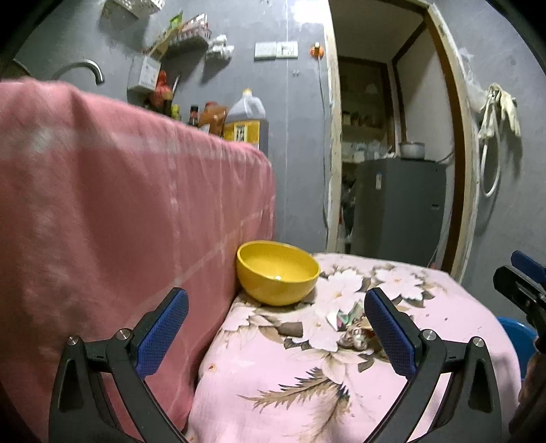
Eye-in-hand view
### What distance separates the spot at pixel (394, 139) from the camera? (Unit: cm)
about 162.9 centimeters

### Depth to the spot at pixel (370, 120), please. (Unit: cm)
about 170.9 centimeters

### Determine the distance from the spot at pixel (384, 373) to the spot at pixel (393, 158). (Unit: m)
about 1.115 meters

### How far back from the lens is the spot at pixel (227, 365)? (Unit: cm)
about 18.8 centimeters

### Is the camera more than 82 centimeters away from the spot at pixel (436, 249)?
yes

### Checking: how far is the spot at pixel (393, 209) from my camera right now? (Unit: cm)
about 103.4 centimeters

